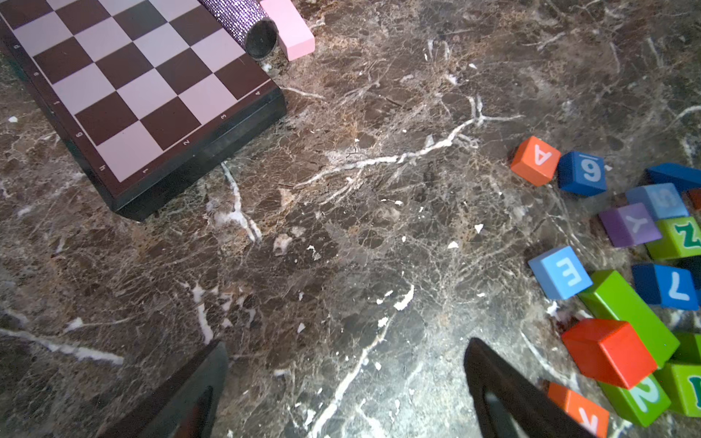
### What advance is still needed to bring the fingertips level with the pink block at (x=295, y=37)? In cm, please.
21.1cm

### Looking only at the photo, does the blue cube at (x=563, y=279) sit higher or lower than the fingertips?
Higher

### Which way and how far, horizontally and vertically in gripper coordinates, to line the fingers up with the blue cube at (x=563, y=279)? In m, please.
Right by 0.164m, down by 0.036m

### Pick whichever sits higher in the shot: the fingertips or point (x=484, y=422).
The fingertips

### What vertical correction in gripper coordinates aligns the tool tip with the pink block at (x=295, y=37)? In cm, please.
Up by 12.1cm

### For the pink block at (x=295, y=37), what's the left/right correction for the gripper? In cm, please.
Left by 4.5cm

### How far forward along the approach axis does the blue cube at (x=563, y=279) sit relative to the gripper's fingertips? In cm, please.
8.0cm

